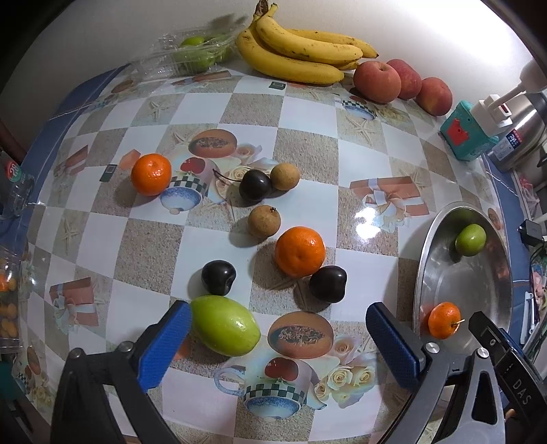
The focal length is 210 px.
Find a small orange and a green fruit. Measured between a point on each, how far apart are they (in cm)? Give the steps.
Small orange: pixel (301, 252), depth ≈ 14.2 cm
Green fruit: pixel (225, 325), depth ≈ 12.1 cm
Gap in the image plane ≈ 6.7 cm
Depth gap = 14.2 - 12.1 = 2.1 cm
Straight-line distance = √(gap in the image plane² + depth gap²) = √(6.7² + 2.1²) = 7.0 cm
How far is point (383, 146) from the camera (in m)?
0.215
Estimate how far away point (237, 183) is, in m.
0.187
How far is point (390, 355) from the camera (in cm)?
7.5
